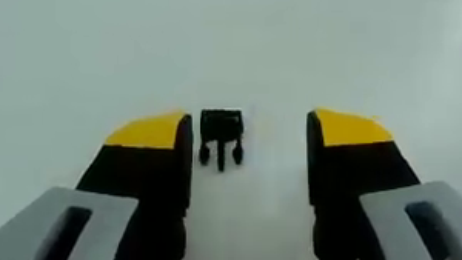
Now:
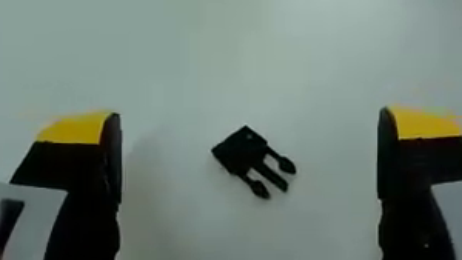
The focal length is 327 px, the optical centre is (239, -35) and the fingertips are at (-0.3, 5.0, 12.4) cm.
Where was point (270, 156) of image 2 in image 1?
[235, 141]
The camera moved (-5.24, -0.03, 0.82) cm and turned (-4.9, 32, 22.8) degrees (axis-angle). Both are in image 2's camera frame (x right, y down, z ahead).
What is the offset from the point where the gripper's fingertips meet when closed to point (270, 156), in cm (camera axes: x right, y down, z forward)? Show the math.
Same point in image 1: (235, 141)
Lens distortion: noticeable, but triangulation still works here
Corrected for the turn = (235, 141) rotated by (4.9, -32, -22.8) degrees = (115, 149)
Parallax in x = 115 − 270 = -155 px
Pixels from centre = 115 − 239 = -124 px
Depth = (focal length × move right − pixels from centre × move ahead) / parallax = (327 × (-5.24) − (-124) × 0.82) / (-155) = (-1713.48 − (-101.68)) / (-155) = -1611.8 / (-155) = 10.4 cm
Right of the camera ≈ 1.1 cm
Down from the camera ≈ 6.9 cm
Offset = (right, down, depth) − fingertips = (1.1, 6.9, 10.4) − (-0.3, 5.0, 12.4) = (1.4, 1.9, -2.0) cm
If I closed now, would that point be between the fingertips? no
